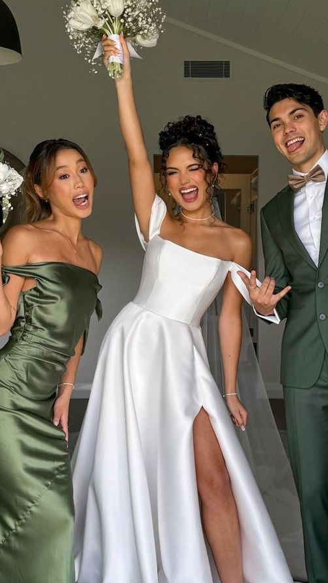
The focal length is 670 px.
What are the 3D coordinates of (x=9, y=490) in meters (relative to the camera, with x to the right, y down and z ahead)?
(-0.51, 0.65, 2.19)

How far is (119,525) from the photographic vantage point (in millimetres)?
2373

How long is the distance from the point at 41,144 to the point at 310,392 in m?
1.34

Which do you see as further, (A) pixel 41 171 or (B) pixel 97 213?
(B) pixel 97 213

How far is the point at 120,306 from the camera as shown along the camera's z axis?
7.05m

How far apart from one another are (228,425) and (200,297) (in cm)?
48

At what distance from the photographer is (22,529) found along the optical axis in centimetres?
220

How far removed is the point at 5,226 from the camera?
6.73 metres

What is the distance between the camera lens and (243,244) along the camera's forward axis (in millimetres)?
2645

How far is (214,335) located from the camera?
3342 millimetres

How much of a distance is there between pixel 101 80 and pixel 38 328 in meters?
5.03

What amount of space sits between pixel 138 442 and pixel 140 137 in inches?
44.1

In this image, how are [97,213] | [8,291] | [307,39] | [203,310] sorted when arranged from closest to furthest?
[8,291] → [203,310] → [307,39] → [97,213]

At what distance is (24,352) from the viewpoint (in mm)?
2235

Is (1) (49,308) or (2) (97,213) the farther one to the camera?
(2) (97,213)

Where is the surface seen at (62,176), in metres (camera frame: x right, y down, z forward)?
(-0.36, -0.41, 2.40)

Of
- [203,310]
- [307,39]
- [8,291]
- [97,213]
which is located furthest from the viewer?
[97,213]

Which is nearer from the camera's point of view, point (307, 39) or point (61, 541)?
point (61, 541)

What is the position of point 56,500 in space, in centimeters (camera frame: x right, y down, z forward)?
(-36, 70, 224)

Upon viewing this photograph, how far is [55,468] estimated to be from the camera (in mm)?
2263

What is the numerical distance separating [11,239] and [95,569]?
126 centimetres

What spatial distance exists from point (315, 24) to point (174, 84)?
5.92 feet

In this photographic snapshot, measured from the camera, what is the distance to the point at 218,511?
239 centimetres
